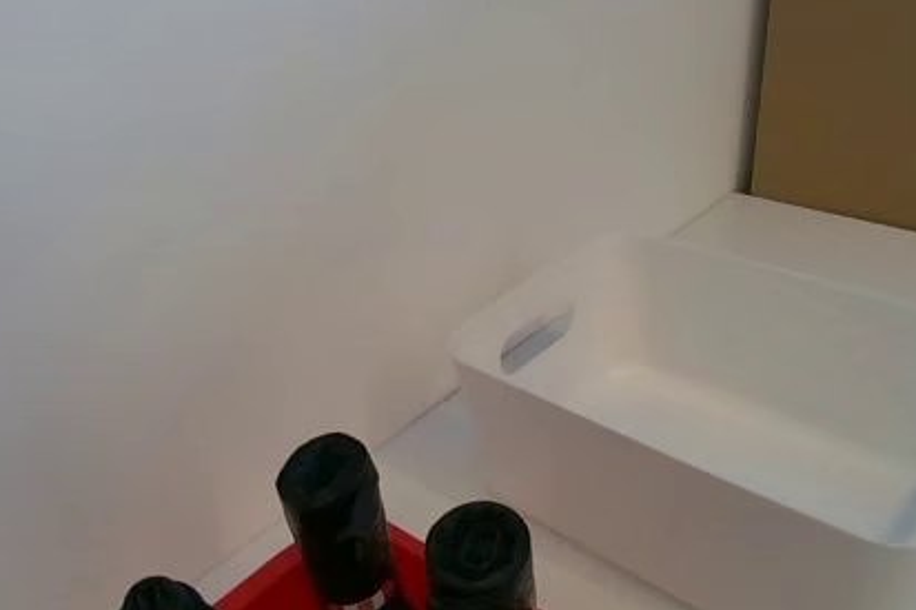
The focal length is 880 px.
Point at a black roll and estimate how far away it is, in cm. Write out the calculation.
Position in the image: (477, 544)
Edges: (429, 571), (531, 571)
Span in the image = 531 - 429 = 102 px
Actual span ~ 3.8 cm
Depth = focal length * actual span / span in the image = 880 * 3.8 / 102 = 32.8 cm
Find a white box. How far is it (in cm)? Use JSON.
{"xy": [777, 444], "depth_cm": 58.8}
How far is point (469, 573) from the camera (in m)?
0.325
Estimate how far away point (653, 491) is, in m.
0.451
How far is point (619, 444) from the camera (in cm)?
45.0
